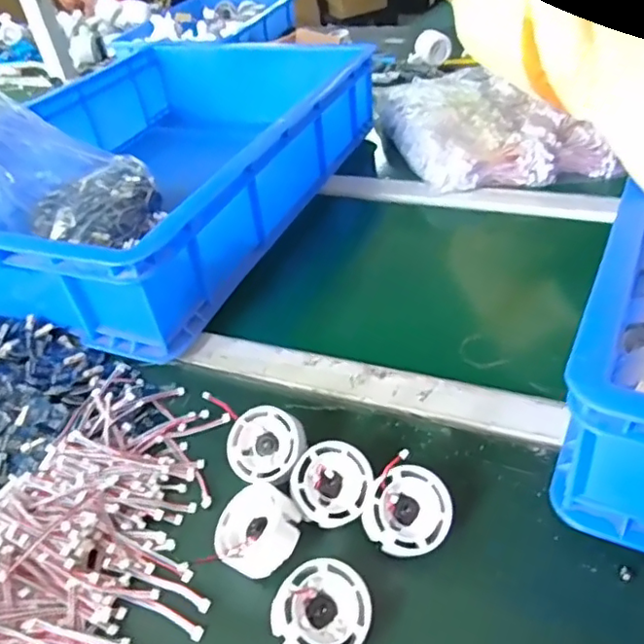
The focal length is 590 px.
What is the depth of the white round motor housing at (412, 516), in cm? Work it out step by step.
Opposite edges: (407, 464), (407, 558)
Actual span ≈ 6.2 cm
Span in the image = 558 - 464 = 94 px
Depth = focal length * actual span / span in the image = 590 * 6.2 / 94 = 38.9 cm
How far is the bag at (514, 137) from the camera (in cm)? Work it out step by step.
Opposite edges: (374, 90), (622, 174)
Actual span ≈ 37.3 cm
Span in the image = sqrt((622 - 374)^2 + (174 - 90)^2) = 262 px
Depth = focal length * actual span / span in the image = 590 * 37.3 / 262 = 84.0 cm
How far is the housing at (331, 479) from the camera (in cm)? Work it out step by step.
Opposite edges: (330, 440), (330, 529)
Actual span ≈ 6.1 cm
Span in the image = 529 - 440 = 89 px
Depth = focal length * actual span / span in the image = 590 * 6.1 / 89 = 40.4 cm
